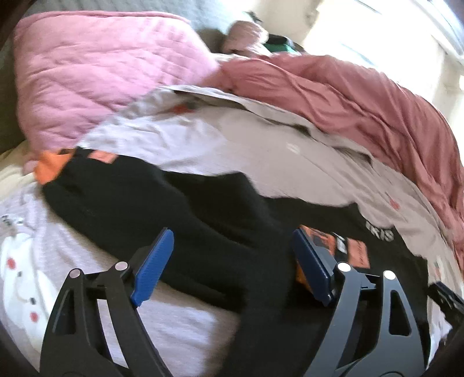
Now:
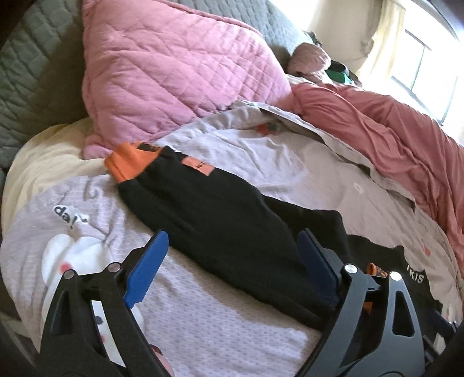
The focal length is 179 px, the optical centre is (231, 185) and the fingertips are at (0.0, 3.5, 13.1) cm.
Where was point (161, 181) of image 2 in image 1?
[72, 177]
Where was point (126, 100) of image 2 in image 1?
[47, 115]
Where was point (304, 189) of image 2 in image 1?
[216, 158]
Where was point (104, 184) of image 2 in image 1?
[33, 190]
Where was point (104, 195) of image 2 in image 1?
[33, 199]
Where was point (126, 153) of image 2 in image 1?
[47, 160]
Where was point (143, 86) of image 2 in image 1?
[61, 98]
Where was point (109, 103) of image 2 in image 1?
[35, 121]
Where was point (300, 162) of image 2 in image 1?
[217, 133]
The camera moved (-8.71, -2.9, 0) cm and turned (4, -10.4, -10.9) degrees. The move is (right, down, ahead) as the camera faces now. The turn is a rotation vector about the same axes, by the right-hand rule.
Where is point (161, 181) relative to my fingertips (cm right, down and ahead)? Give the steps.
In image 1: (72, 177)
Lens distortion: too large to triangulate
Depth by eye ≈ 19.2 cm
Right of the camera ≈ -8.0 cm
Down from the camera ≈ -0.4 cm
Offset = (right, down, depth) − fingertips = (-8.0, -0.4, 19.2) − (0.0, 3.5, 13.1) = (-8.0, -3.9, 6.1) cm
Between the fingers? no
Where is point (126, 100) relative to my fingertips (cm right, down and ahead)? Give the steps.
In image 1: (47, 115)
Lens distortion: too large to triangulate
Depth by eye ≈ 22.1 cm
Right of the camera ≈ -16.6 cm
Down from the camera ≈ -13.2 cm
Offset = (right, down, depth) − fingertips = (-16.6, -13.2, 22.1) − (0.0, 3.5, 13.1) = (-16.6, -16.7, 9.0) cm
Between the fingers? no
